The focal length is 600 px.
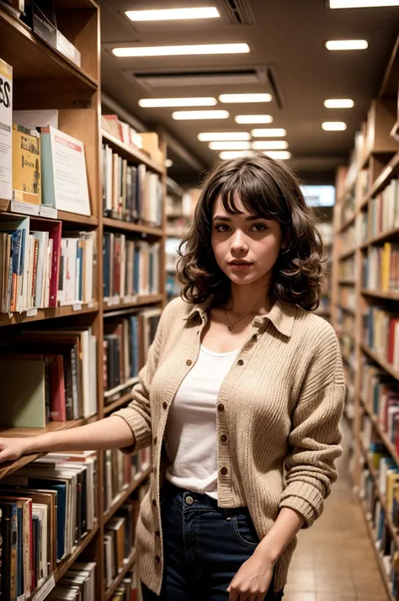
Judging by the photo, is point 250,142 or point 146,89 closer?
point 146,89

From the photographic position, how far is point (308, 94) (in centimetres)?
432

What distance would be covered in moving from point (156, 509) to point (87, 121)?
1388mm

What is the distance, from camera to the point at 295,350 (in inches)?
54.3

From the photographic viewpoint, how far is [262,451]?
1.37 m

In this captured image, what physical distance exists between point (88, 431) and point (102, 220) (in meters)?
1.06

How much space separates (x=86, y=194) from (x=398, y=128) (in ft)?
4.89

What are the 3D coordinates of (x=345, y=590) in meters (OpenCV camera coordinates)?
(0.74, 1.47, 3.03)

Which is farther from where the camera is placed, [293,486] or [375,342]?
[375,342]

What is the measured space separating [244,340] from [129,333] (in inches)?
61.3

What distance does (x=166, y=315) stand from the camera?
5.42 ft

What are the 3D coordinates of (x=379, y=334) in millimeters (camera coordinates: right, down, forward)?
(1070, 203, 3553)

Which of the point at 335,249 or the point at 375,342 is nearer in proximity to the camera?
the point at 375,342

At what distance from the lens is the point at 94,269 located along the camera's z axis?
89.5 inches

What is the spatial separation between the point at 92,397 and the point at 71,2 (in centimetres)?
142

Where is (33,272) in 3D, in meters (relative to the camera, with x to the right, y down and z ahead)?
(-0.46, -0.08, 1.67)

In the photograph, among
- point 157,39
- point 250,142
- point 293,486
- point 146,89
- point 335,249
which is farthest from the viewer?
point 335,249

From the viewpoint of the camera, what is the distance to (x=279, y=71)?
12.4 ft

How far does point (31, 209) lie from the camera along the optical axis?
161cm

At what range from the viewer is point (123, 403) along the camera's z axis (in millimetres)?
2785

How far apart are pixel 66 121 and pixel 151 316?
1.35 meters

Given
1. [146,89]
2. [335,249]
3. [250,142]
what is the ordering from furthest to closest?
1. [335,249]
2. [250,142]
3. [146,89]

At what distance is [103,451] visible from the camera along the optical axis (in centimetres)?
241
